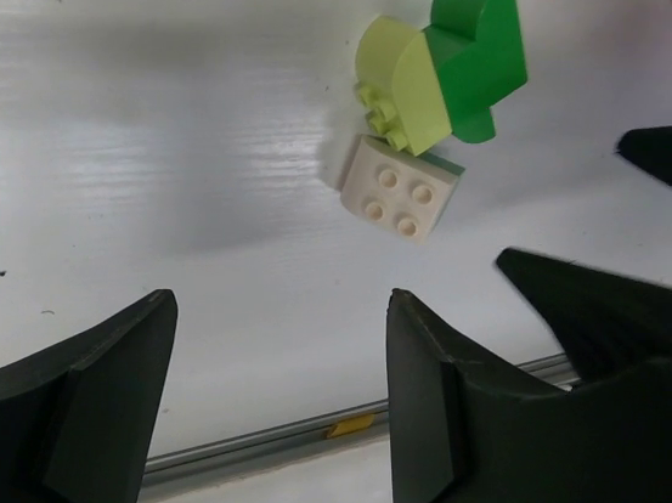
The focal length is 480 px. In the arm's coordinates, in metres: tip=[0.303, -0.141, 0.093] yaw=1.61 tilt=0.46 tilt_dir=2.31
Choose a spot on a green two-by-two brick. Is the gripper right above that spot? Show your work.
Green two-by-two brick: pixel (433, 82)
Going straight down, the gripper lands at: (204, 190)
Offset right in the image ≈ 0.086 m
Offset up in the image ≈ 0.048 m
Image right, in the arm's axes = (cos(yaw), sin(yaw)) = (cos(1.61), sin(1.61)) = (-0.039, 0.999)
Image up, in the arm's axes = (-sin(yaw), cos(yaw)) = (-0.999, -0.039)
Move = offset right * image right + offset up * image up = 0.086 * (-0.039, 0.999) + 0.048 * (-0.999, -0.039) = (-0.051, 0.084) m
New position = tip + move = (0.303, -0.141) + (-0.051, 0.084) = (0.252, -0.057) m
Distance to move = sqrt((-0.051)^2 + 0.084^2) = 0.098 m
Lined up (within 0.02 m)? 0.098 >= 0.02, so no
